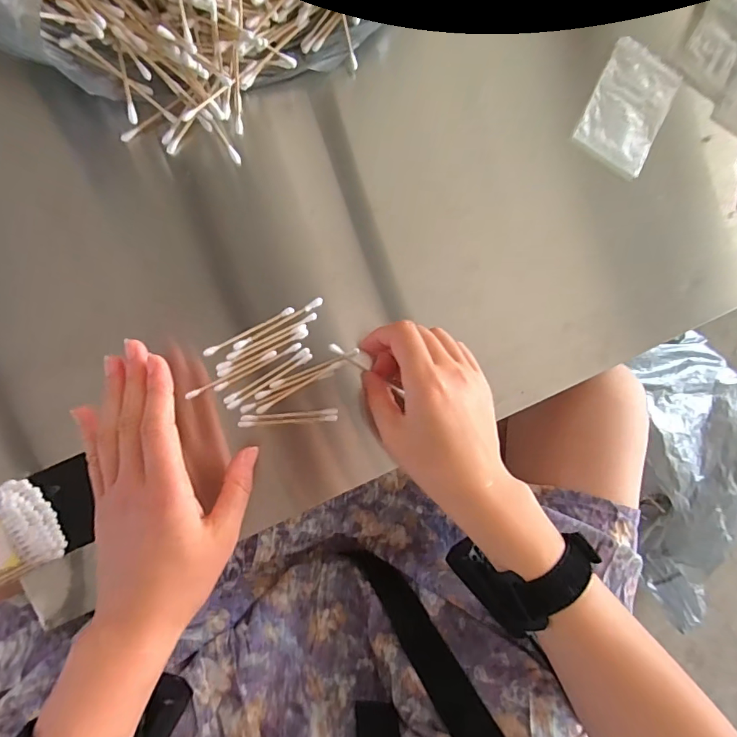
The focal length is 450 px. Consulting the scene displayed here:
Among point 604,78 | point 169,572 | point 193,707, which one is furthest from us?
point 604,78

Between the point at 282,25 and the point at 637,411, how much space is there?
414mm

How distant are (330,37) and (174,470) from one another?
320mm

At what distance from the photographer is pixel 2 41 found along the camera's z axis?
0.25m

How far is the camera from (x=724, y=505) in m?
0.85

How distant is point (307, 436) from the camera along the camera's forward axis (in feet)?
2.31

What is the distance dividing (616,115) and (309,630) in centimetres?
51.9

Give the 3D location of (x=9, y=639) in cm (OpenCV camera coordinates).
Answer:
(-24.9, 18.8, 31.3)

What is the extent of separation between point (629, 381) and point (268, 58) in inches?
15.14

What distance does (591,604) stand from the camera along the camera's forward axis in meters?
0.26

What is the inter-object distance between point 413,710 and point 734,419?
0.85m

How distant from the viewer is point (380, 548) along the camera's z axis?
0.46 m

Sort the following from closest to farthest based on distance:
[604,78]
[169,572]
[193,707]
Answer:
[169,572] < [193,707] < [604,78]

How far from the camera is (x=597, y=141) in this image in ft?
1.21

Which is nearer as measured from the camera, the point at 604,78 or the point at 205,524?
the point at 205,524

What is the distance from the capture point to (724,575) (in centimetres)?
97.6

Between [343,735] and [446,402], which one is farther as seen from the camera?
[343,735]

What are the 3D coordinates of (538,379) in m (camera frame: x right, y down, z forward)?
(0.138, 0.009, 0.367)

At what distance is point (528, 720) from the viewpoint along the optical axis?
0.32 metres

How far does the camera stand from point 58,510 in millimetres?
315

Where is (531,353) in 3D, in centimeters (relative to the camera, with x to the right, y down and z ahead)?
(13.2, -1.2, 36.8)

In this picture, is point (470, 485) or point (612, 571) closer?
point (470, 485)

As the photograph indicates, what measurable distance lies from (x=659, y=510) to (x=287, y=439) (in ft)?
2.38
